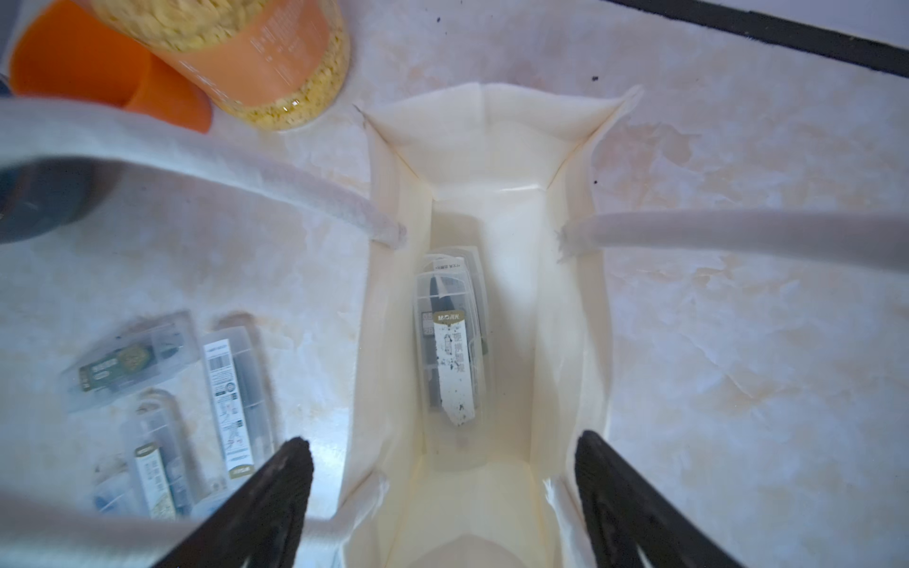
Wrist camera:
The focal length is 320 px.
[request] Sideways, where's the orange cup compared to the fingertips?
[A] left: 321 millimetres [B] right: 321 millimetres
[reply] [A] left: 321 millimetres
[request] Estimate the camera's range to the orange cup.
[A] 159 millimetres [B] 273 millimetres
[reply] [B] 273 millimetres
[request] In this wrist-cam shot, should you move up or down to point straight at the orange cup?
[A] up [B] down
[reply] [A] up
